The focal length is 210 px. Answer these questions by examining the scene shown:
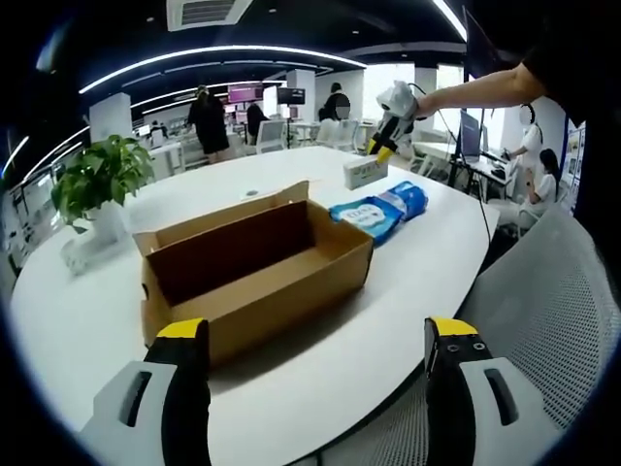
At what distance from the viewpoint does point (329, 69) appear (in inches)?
202.02

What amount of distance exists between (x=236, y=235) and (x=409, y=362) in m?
0.299

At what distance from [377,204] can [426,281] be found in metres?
0.228

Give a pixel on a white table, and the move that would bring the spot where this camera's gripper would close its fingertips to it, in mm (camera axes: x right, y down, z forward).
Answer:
(408, 282), offset (151, 34, 185)

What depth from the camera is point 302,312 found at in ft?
0.743

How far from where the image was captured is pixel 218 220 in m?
0.414

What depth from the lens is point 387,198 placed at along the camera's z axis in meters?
0.485

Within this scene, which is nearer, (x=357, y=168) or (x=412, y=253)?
(x=412, y=253)

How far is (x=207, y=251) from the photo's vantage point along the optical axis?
0.272 m

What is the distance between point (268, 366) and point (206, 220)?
32.6 cm

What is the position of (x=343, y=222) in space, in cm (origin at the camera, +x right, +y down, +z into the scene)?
(3.6, -1.2, 29.7)

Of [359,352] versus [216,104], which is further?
[216,104]

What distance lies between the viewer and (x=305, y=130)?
3.183 m

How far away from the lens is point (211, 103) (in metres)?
2.033

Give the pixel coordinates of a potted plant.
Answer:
[94,184]

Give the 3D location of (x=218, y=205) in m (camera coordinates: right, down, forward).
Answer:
(-0.290, -0.075, 0.546)

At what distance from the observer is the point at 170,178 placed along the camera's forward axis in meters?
0.848

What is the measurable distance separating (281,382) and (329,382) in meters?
0.052

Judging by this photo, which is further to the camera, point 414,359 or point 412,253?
point 412,253
